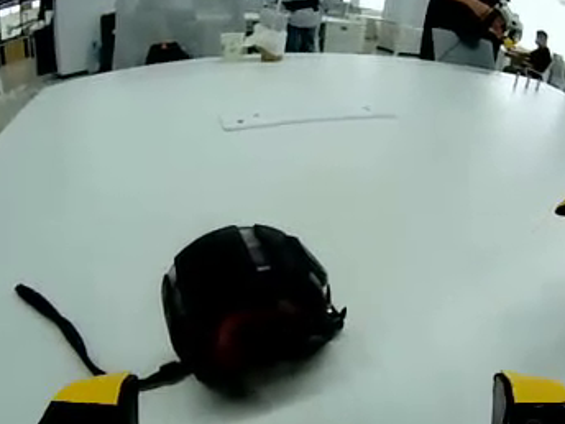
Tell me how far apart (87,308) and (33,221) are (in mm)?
167

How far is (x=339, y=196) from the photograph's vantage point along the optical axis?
0.37 meters

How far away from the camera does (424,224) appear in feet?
1.08

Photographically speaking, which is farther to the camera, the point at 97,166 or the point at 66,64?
the point at 66,64

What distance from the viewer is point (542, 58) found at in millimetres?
3189

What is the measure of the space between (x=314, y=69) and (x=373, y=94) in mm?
247

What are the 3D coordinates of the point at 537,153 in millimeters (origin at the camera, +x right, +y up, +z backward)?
(484, 117, -529)

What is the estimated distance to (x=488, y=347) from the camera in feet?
0.68

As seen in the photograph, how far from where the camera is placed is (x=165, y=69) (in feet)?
2.94

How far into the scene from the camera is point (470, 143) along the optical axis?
0.53m

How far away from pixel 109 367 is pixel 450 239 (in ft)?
1.03

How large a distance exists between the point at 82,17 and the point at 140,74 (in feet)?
16.41

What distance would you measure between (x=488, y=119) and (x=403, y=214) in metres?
0.52

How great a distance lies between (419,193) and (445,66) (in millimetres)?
1154

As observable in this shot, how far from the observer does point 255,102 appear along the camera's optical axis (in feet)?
2.07

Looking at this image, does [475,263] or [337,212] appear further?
[337,212]

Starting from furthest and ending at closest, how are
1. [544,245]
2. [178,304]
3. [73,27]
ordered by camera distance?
[73,27], [544,245], [178,304]

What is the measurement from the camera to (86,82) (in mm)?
835

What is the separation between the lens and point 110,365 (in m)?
0.19

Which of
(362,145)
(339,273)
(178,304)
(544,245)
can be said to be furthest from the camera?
(362,145)

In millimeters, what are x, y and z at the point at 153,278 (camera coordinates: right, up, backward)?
(-105, -52, -263)

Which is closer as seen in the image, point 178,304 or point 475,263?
point 178,304

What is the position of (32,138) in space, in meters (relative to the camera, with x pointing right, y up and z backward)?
(-0.471, 0.135, -0.514)
